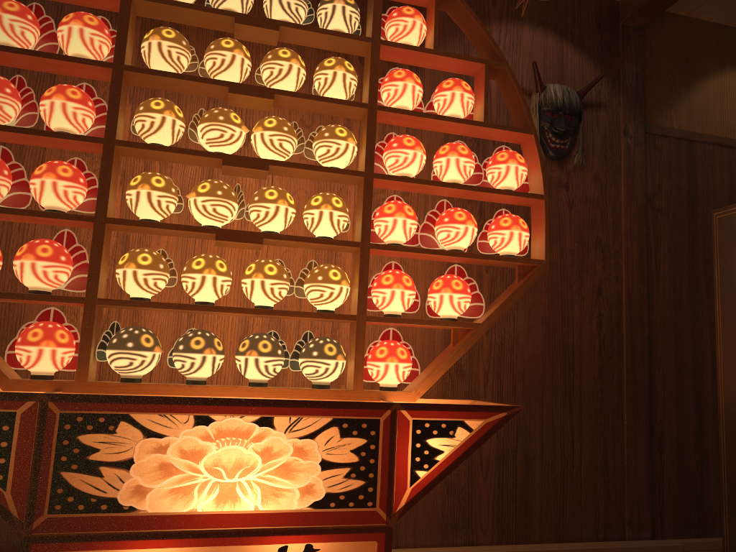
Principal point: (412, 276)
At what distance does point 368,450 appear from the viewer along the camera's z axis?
5.60 feet

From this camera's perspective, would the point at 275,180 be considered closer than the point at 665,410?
Yes

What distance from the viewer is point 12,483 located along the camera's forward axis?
146cm

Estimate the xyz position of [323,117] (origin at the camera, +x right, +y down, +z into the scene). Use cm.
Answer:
(-36, -64, 259)

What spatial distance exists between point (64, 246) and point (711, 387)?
106 inches

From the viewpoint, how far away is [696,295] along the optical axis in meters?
2.99

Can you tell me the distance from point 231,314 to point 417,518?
1187mm

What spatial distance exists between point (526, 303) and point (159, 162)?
158 centimetres

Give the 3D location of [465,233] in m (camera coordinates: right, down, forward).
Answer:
(0.17, -0.13, 2.00)

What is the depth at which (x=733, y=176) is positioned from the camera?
315cm

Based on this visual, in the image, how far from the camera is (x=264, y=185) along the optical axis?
248 centimetres

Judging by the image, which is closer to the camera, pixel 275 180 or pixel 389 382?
pixel 389 382

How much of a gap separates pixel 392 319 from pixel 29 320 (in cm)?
129

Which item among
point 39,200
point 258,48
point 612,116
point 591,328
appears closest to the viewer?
point 39,200

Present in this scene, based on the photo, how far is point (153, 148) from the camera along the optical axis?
178cm

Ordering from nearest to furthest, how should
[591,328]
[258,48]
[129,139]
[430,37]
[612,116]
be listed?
[430,37]
[129,139]
[258,48]
[591,328]
[612,116]

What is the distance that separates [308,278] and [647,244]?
1.77 m

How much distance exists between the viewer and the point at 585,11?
9.93 feet

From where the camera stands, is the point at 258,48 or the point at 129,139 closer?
the point at 129,139

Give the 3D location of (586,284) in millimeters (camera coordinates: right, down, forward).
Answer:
(773, 40, 2828)

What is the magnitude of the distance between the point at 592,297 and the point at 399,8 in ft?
4.89

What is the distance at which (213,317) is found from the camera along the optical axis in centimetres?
236

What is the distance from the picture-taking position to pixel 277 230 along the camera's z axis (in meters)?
1.88
